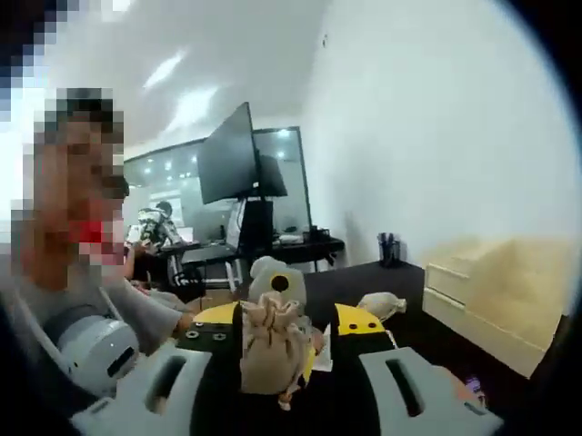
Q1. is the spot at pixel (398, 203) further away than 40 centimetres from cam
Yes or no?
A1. Yes

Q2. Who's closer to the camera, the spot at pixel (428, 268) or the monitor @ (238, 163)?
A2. The spot at pixel (428, 268)

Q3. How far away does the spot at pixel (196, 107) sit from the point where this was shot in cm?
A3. 202.9 centimetres

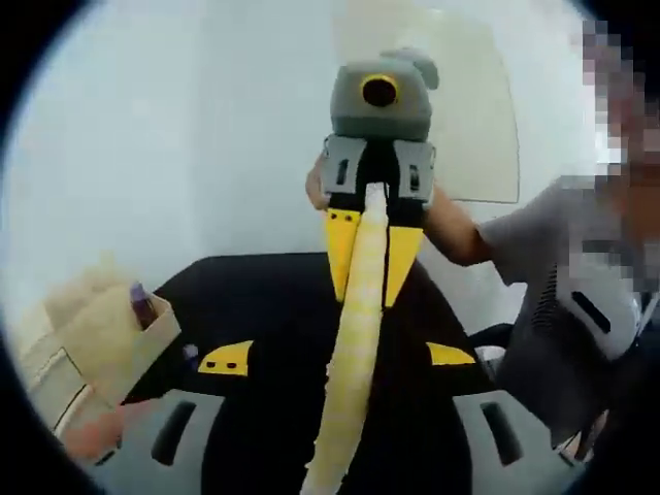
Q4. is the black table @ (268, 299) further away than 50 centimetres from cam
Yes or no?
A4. No

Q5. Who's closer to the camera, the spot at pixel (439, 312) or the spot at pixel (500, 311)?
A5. The spot at pixel (439, 312)

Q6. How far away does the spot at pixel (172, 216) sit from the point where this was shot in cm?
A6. 53.0 centimetres

